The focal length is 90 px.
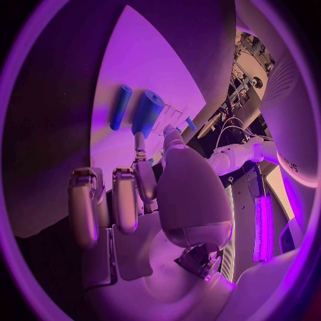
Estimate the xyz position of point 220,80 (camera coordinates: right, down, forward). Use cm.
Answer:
(23.0, -23.5, 23.5)

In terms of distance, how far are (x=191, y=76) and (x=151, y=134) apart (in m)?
0.141

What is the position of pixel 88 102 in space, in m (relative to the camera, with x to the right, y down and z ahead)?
(-0.076, -0.051, 0.075)

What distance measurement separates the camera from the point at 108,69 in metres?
0.063

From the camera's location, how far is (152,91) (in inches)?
4.80

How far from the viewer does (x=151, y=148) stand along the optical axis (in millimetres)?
294

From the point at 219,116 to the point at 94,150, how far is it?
201.4 cm

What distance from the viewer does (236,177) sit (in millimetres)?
2475

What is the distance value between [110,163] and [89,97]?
0.464ft

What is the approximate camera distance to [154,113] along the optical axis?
0.114 metres

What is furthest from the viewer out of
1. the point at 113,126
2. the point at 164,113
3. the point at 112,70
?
the point at 164,113

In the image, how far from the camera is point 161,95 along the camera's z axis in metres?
0.140

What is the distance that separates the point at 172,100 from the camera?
17.0 centimetres

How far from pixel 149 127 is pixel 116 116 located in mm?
48

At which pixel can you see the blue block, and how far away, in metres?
[147, 112], 0.111 metres

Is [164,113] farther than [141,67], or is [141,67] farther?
[164,113]

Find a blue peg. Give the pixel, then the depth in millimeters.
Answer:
(121,106), 92 millimeters

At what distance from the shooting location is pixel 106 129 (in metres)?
0.119

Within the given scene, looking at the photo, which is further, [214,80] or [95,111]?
[214,80]
